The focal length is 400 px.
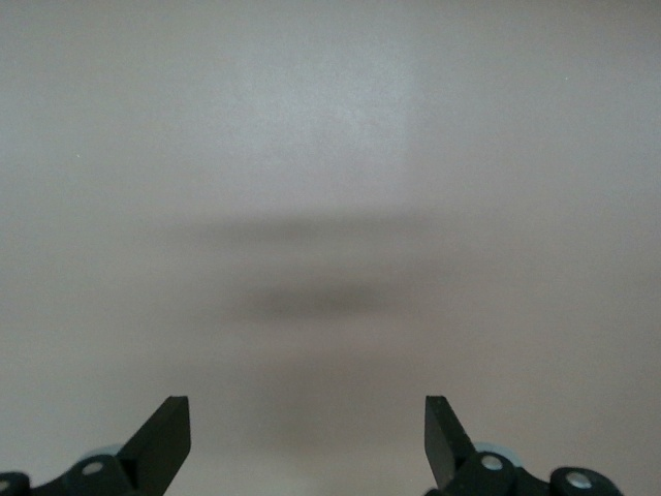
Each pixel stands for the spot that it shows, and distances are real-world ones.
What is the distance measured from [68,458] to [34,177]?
38.6 cm

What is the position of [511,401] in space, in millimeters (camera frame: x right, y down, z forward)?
(246, 205, 549)

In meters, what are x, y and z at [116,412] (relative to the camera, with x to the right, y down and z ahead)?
(-0.296, 0.218, 0.540)

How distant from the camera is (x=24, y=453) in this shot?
54.9cm

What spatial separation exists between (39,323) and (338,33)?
0.511m

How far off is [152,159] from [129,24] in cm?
14.4

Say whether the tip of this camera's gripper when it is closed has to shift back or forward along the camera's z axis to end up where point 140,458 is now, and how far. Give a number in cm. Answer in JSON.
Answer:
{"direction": "back", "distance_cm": 5.0}

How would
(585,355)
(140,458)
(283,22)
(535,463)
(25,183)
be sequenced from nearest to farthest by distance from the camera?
1. (140,458)
2. (283,22)
3. (25,183)
4. (585,355)
5. (535,463)

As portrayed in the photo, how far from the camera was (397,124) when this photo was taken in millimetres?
463

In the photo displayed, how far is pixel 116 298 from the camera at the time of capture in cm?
50.3

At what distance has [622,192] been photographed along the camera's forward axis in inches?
19.14

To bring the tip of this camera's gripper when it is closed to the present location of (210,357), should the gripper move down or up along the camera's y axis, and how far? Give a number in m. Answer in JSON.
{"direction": "down", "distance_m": 0.075}

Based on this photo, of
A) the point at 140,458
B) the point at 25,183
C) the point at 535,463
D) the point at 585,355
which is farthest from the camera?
the point at 535,463

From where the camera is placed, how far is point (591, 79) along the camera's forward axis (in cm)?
45.5

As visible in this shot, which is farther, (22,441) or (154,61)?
(22,441)

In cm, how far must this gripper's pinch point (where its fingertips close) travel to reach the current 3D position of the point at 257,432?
44.0

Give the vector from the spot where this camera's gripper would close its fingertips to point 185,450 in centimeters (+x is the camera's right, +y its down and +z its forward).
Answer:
(-4.4, 1.0, -1.9)

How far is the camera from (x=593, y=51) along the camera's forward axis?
0.448 meters

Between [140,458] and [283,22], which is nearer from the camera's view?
[140,458]

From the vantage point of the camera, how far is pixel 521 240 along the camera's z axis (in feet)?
1.632

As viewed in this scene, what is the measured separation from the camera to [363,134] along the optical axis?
1.524 feet

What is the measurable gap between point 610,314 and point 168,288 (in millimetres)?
574

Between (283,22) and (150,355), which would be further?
(150,355)

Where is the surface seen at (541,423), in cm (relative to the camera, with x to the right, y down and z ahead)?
(29.2, 24.0, 55.8)

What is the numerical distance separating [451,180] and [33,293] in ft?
1.763

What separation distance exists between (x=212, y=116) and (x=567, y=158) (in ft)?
1.383

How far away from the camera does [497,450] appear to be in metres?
0.566
